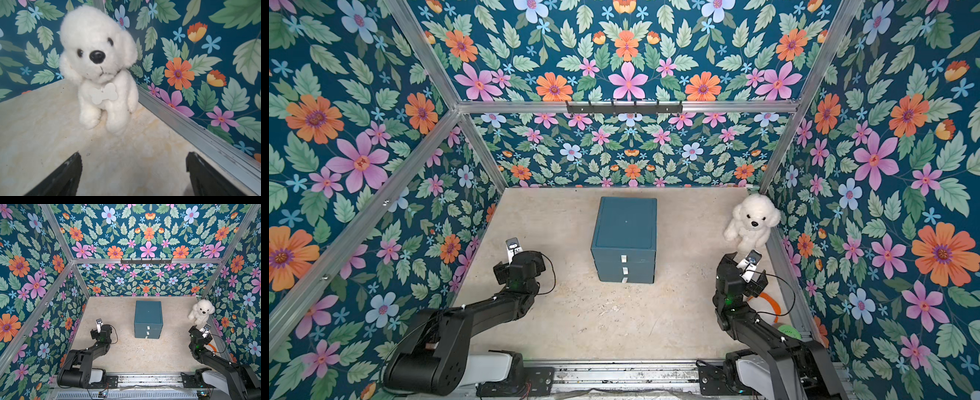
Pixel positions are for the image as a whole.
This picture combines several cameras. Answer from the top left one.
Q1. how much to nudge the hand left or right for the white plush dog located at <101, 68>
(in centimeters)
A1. Roughly 4.8cm to the left for the white plush dog located at <101, 68>.

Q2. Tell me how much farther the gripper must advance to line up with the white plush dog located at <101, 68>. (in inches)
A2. Roughly 4.3in.

